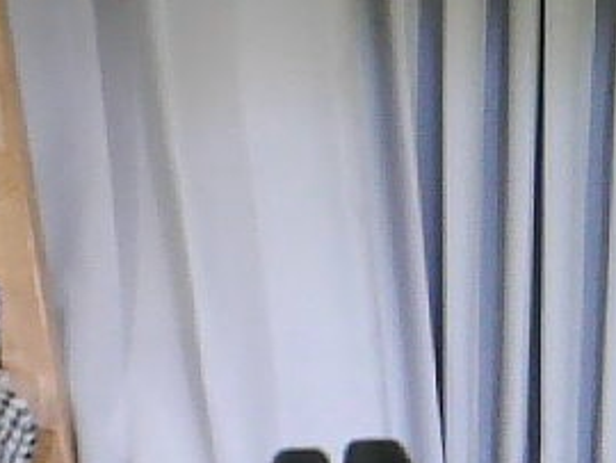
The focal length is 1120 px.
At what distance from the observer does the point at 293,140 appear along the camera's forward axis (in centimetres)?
137.9

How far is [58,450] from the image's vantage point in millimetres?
1326

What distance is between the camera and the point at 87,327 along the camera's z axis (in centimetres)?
140.1

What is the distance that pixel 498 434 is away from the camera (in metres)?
1.65

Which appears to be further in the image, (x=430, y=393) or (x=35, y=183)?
(x=430, y=393)

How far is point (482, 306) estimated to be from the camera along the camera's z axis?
1591 mm

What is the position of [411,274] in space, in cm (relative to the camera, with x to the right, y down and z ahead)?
(14.1, 5.9, 153.0)

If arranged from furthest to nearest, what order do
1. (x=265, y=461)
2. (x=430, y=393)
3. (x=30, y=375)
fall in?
1. (x=430, y=393)
2. (x=265, y=461)
3. (x=30, y=375)

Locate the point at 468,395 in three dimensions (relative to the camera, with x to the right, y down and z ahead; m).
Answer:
(0.228, 0.233, 1.600)

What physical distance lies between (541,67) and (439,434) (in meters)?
0.53

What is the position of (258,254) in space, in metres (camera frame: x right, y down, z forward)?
(-0.060, 0.029, 1.402)

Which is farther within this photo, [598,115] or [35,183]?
[598,115]

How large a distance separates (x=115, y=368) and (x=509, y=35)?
25.93 inches

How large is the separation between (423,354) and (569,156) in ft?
1.10

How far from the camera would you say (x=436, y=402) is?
62.66 inches

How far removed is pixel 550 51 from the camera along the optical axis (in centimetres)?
145.4

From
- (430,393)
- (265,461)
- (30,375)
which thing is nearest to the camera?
(30,375)

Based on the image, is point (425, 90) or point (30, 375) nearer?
point (30, 375)

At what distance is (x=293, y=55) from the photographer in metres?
1.36

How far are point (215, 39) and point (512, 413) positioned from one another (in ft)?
2.28

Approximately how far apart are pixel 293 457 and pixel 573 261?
1.49 metres

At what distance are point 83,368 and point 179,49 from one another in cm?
41.0

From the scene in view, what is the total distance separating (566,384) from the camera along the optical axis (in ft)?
5.27
